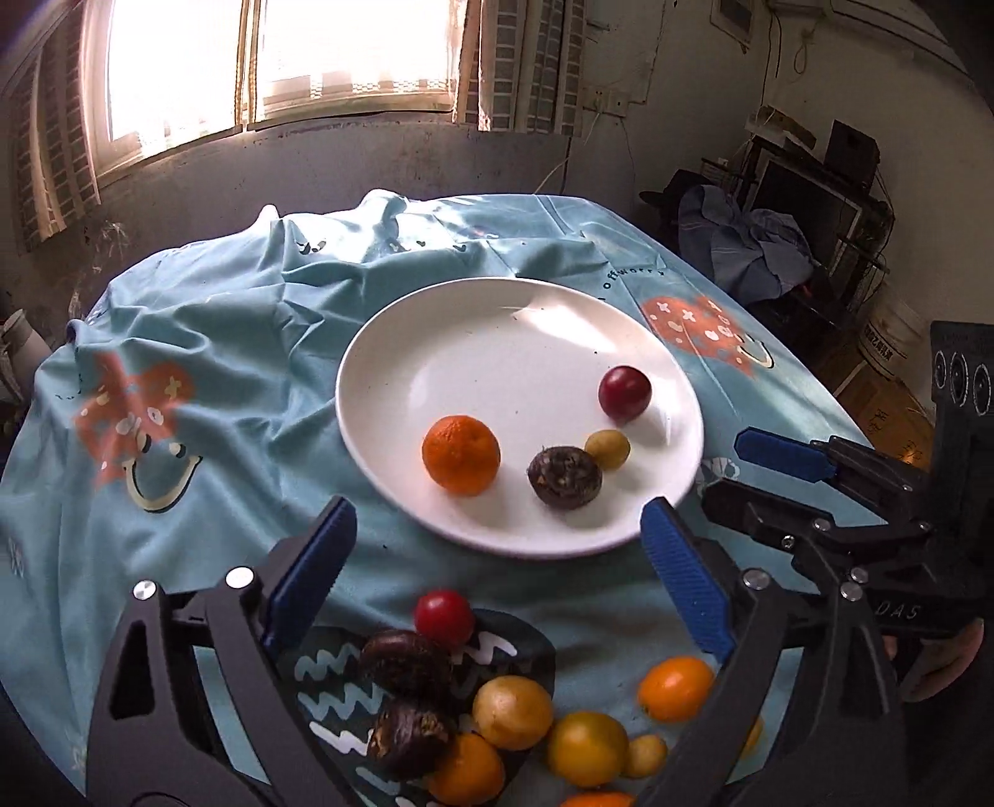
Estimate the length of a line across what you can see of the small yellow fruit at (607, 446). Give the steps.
True span ≈ 2.7 cm
Edge pixels: (596, 432), (623, 464)
Apparent span = √((623 − 596)² + (464 − 432)²) = 42 px
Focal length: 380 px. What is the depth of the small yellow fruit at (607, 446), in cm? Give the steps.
Distance = focal length × true span ÷ apparent span = 380 × 2.7 ÷ 42 = 24.4 cm
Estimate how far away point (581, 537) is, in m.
0.195
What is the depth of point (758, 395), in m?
0.304
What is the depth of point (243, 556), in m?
0.165
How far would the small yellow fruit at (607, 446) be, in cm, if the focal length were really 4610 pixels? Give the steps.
Distance = focal length × true span ÷ apparent span = 4610 × 2.7 ÷ 42 = 296.4 cm
